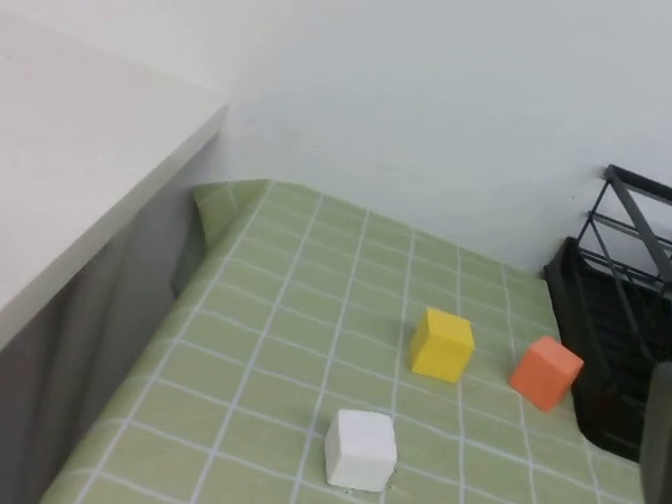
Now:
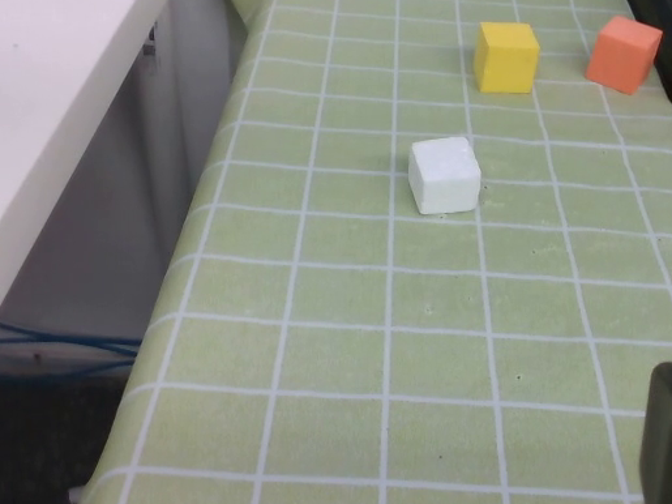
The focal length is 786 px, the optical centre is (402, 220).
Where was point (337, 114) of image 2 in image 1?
[273, 356]
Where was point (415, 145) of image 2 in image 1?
[341, 412]
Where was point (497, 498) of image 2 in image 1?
out of view
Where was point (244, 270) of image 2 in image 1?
[137, 501]
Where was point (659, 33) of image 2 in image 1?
[581, 362]
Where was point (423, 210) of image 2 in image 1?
[331, 481]
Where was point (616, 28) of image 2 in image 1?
[544, 347]
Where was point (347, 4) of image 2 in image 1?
[309, 253]
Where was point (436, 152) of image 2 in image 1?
[360, 424]
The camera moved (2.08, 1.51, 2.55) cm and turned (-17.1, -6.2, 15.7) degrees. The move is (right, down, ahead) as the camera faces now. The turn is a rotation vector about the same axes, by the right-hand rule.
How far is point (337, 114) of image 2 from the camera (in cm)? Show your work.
In image 1: (273, 356)
Lens distortion: small
Without the rotation = (273, 356) rotated by (17.1, 6.2, -15.7) degrees = (369, 140)
Parallax in x = 369 - 337 = 32 px
Pixels from centre = 369 - 402 = -33 px
Depth = (focal length × move right - pixels from centre × move ahead) / parallax = (786 × 2.08 - (-33) × 2.55) / 32 = (1634.88 - (-84.15)) / 32 = 1719.03 / 32 = 53.7 cm
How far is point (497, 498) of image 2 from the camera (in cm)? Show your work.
In image 1: out of view, so can't triangulate
Depth ≈ 32.4 cm
